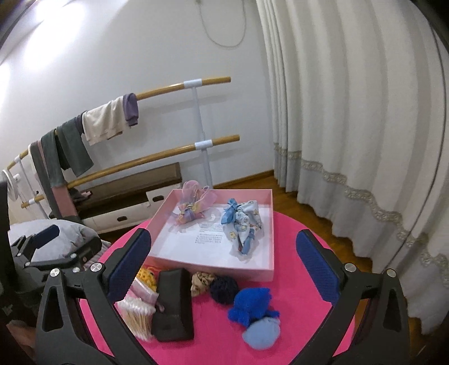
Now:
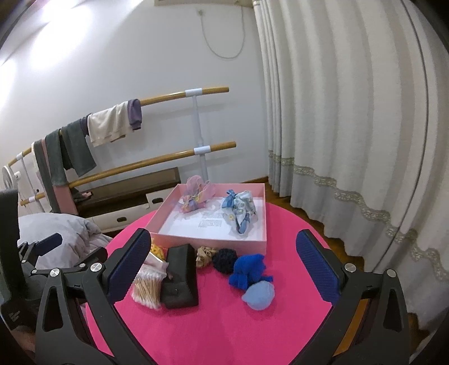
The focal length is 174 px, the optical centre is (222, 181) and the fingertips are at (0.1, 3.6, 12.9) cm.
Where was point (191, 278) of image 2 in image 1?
[185, 310]
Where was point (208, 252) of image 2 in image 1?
[204, 280]
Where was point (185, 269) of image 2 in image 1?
[178, 299]
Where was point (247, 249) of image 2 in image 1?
[250, 276]
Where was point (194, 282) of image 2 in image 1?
[189, 314]
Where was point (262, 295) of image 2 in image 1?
[265, 334]
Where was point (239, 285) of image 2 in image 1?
[240, 321]
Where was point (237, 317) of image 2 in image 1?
[237, 354]
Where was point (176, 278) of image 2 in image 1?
[169, 310]
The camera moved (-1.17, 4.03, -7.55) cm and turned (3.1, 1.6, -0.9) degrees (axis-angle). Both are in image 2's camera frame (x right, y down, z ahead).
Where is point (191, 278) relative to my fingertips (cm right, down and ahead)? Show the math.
Match in image 1: (185, 310)
Lens distortion: too large to triangulate
Estimated depth: about 28.4 cm
Right of the camera: about -5.7 cm
Down from the camera: about 17.9 cm
From the fingertips = (right, down, depth) - fingertips = (-5.7, 17.9, 28.4) - (0.1, 3.6, 12.9) = (-5.8, 14.3, 15.5) cm
If I closed now, would that point be between the fingertips? no
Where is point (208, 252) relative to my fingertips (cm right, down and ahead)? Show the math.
Match in image 1: (204, 280)
Lens distortion: too large to triangulate
Estimated depth: about 32.8 cm
Right of the camera: about -2.8 cm
Down from the camera: about 14.2 cm
From the fingertips = (right, down, depth) - fingertips = (-2.8, 14.2, 32.8) - (0.1, 3.6, 12.9) = (-2.9, 10.6, 19.9) cm
If I closed now, would that point be between the fingertips? no
